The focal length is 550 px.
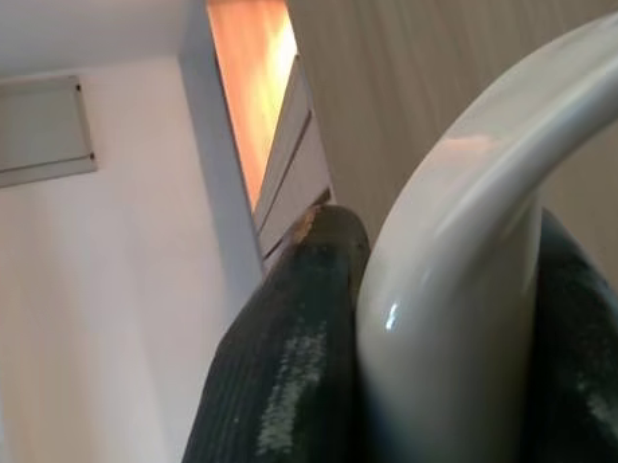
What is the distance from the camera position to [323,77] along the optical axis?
2.159 ft

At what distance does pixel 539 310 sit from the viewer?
6.0 cm

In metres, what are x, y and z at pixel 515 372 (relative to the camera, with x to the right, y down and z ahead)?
(0.022, 0.015, 0.057)

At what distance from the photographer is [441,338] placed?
57 mm

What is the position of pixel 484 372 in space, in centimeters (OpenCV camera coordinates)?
(1.9, 1.5, 5.7)

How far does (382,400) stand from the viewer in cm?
6.1

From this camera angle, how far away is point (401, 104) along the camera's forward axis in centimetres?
65.9

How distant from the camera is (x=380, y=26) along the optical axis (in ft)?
2.225

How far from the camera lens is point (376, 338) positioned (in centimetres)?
6.1

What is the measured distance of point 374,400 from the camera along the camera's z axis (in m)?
0.061

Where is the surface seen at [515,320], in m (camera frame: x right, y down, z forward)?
(0.022, 0.009, 0.057)

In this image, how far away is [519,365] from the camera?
0.057 metres
